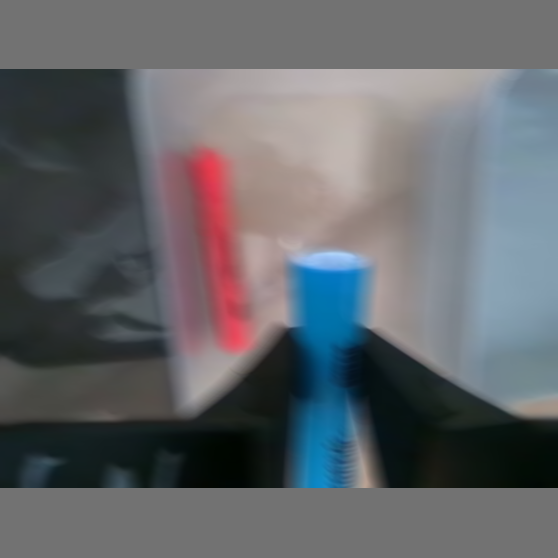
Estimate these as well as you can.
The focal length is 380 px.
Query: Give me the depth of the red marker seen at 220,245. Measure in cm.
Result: The range from the camera to the red marker seen at 220,245 is 22 centimetres.
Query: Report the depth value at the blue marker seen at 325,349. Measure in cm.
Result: The depth of the blue marker seen at 325,349 is 9 centimetres.
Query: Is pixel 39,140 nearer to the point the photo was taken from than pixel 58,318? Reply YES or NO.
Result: YES
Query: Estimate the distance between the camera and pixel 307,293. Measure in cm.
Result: Looking through the camera, pixel 307,293 is about 9 centimetres away.
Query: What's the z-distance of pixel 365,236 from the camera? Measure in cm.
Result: The distance from the camera to pixel 365,236 comes out to 24 centimetres.
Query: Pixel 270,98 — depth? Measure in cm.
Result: Pixel 270,98 is at a depth of 21 centimetres.
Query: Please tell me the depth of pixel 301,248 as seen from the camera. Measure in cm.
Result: Pixel 301,248 sits 24 centimetres from the camera.
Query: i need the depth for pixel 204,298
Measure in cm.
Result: The estimated depth of pixel 204,298 from the camera is 25 centimetres.
